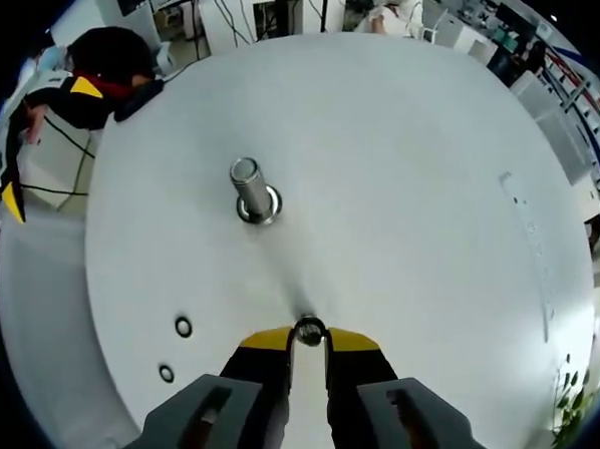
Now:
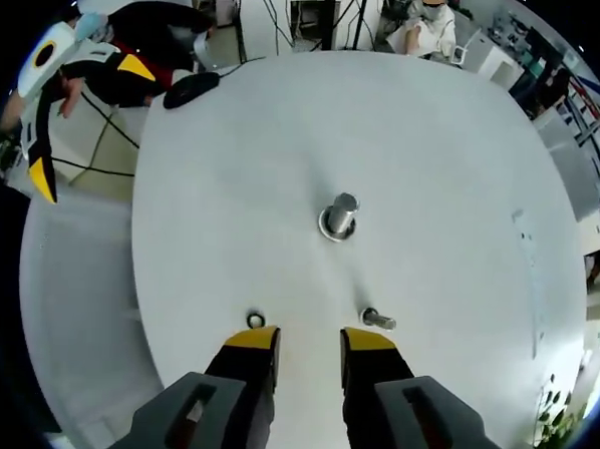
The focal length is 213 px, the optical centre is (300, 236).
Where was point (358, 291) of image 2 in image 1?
[300, 287]
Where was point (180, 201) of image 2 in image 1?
[121, 208]
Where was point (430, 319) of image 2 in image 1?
[407, 315]
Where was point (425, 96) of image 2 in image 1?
[382, 65]
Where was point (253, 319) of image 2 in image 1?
[181, 324]
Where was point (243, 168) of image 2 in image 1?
[175, 165]
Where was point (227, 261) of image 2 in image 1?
[158, 263]
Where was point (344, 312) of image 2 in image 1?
[284, 314]
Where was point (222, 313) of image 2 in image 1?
[157, 319]
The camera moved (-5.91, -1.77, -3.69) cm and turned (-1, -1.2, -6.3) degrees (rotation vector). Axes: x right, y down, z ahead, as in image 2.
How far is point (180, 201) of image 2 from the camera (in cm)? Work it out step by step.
In image 1: (121, 208)
Lens distortion: too large to triangulate
Depth by eye ≈ 23.0 cm
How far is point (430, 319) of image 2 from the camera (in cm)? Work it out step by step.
In image 1: (407, 315)
Lens distortion: too large to triangulate
Depth by eye ≈ 19.3 cm
